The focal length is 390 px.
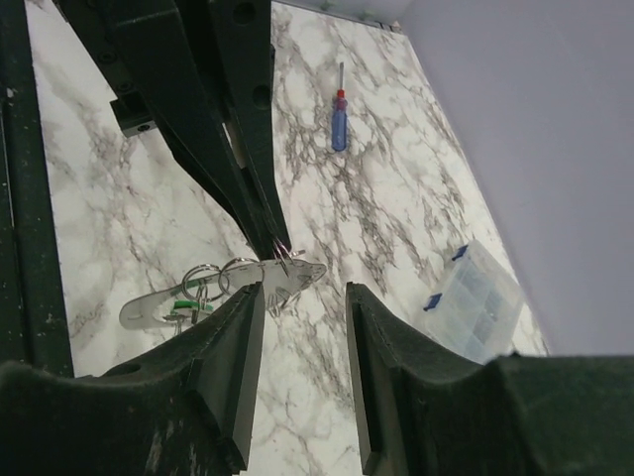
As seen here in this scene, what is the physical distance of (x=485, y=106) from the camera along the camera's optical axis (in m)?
0.749

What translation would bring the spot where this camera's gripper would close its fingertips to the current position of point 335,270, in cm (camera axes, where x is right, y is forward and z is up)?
(2.6, 37.5, -2.0)

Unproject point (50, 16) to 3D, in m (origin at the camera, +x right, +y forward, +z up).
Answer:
(-0.325, 0.462, 0.270)

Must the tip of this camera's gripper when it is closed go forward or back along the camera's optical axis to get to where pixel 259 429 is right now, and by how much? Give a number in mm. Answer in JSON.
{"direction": "forward", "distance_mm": 251}

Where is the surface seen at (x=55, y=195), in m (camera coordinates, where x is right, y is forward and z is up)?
(-0.269, 0.391, 0.046)

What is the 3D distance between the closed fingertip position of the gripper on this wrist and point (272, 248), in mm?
47

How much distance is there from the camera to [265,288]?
19.2 cm

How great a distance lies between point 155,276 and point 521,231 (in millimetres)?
633

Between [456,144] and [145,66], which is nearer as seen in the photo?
[145,66]

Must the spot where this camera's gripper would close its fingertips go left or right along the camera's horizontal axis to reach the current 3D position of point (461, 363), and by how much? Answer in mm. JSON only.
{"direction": "right", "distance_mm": 32}

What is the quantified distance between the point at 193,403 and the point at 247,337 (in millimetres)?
42

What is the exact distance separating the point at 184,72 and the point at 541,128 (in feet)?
2.307

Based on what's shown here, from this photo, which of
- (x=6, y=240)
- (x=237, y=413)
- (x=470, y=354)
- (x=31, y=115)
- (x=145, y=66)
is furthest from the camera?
(x=470, y=354)

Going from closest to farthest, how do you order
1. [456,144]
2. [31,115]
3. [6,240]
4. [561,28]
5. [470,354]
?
[6,240], [31,115], [470,354], [561,28], [456,144]

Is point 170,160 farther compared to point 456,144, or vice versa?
point 456,144

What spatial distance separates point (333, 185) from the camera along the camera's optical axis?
581mm

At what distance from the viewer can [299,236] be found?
0.517 metres

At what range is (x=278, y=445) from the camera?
15.90 inches

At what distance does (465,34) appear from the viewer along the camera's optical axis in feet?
2.515

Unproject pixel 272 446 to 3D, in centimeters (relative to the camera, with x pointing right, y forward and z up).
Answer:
(-4.9, 40.0, -21.4)

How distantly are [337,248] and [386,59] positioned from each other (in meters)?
0.464

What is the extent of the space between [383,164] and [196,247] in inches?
14.02

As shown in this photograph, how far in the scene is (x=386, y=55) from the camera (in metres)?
0.795

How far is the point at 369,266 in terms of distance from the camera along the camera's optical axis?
0.556 metres

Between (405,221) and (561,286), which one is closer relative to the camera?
(405,221)

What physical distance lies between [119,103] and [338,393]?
38.7 centimetres

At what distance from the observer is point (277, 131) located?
22.39 inches
